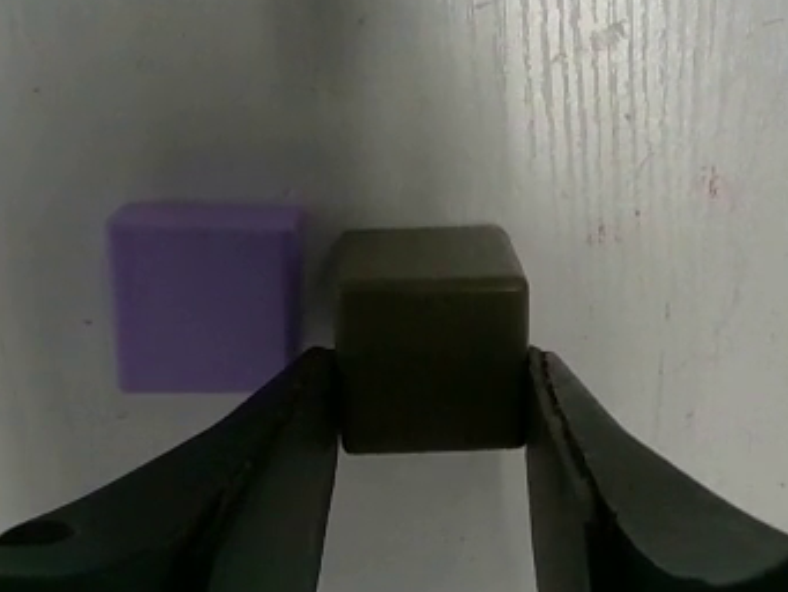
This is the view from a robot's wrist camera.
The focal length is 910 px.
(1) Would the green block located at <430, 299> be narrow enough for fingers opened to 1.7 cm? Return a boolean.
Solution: false
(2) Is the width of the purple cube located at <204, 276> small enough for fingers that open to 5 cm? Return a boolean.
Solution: true
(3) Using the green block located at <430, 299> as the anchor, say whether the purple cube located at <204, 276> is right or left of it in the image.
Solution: left
